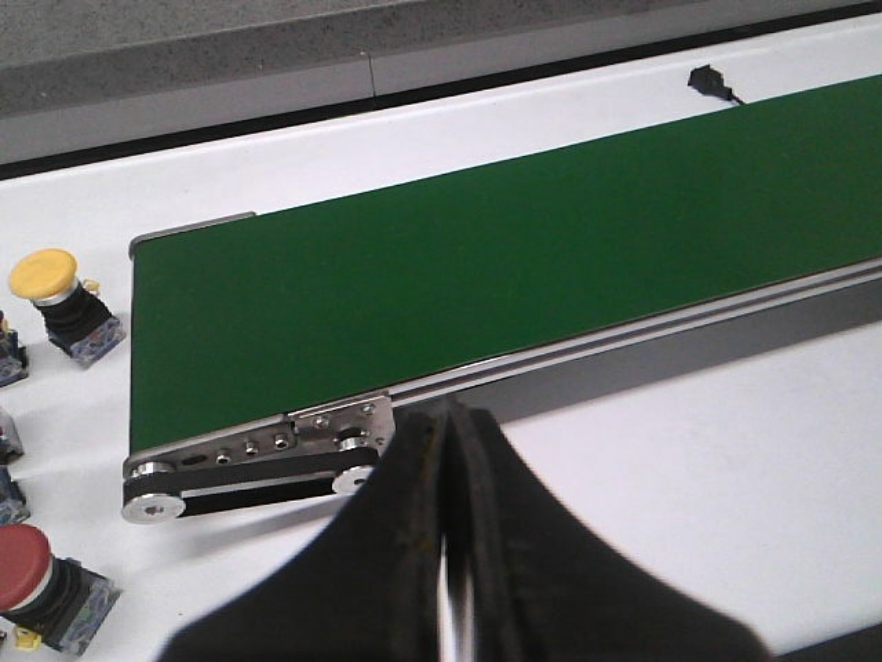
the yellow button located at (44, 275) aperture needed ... 1.4 inches
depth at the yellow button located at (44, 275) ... 15.7 inches
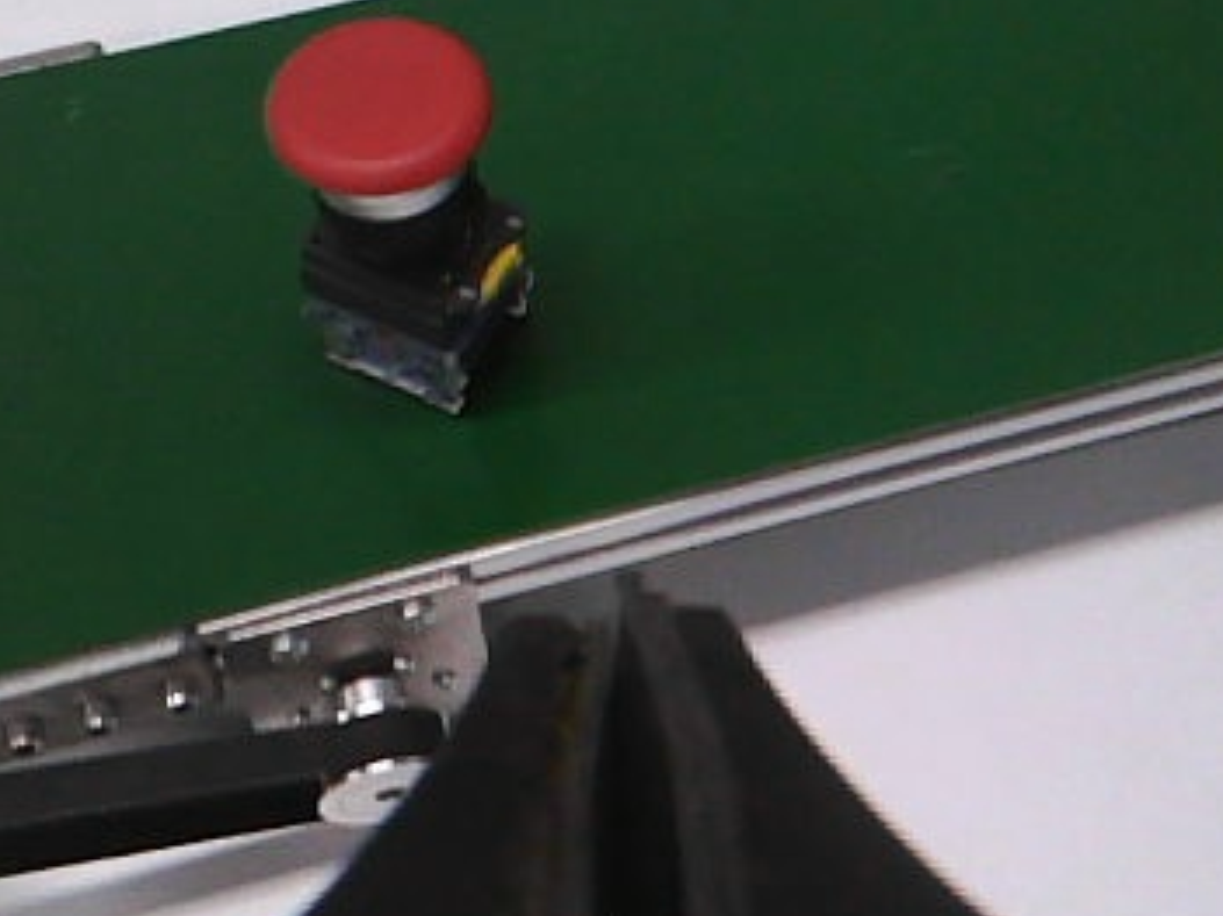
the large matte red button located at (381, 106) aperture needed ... 1.4 inches
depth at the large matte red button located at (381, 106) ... 11.1 inches
